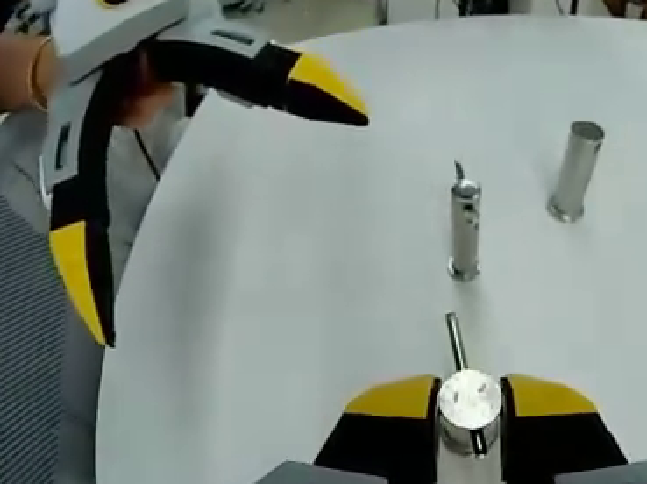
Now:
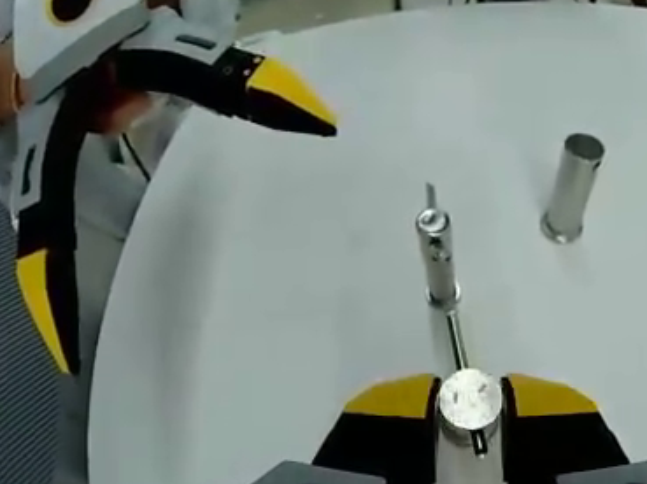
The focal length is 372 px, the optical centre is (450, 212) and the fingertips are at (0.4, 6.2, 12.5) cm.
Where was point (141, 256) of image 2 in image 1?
[155, 251]
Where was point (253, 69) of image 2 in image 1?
[292, 63]
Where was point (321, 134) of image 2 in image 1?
[355, 123]
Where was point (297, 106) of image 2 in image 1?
[334, 97]
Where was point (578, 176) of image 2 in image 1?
[581, 158]
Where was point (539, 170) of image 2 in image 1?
[542, 160]
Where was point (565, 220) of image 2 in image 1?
[569, 201]
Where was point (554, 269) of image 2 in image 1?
[560, 247]
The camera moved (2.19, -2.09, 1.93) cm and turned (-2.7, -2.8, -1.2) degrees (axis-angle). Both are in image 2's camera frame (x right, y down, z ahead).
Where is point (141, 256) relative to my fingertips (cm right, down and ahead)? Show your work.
In image 1: (155, 251)
Lens distortion: too large to triangulate
Depth ≈ 21.1 cm
Right of the camera ≈ -24.0 cm
Down from the camera ≈ 3.4 cm
From the fingertips = (right, down, depth) - fingertips = (-24.0, 3.4, 21.1) - (0.4, 6.2, 12.5) = (-24.4, -2.8, 8.6) cm
Is that point where the fingertips would close? no
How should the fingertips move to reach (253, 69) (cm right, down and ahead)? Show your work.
In image 1: (292, 63)
Lens distortion: too large to triangulate
Depth ≈ 13.8 cm
Right of the camera ≈ -8.7 cm
Down from the camera ≈ -6.3 cm
From the fingertips = (right, down, depth) - fingertips = (-8.7, -6.3, 13.8) - (0.4, 6.2, 12.5) = (-9.1, -12.5, 1.3) cm
Is that point where the fingertips would close? no
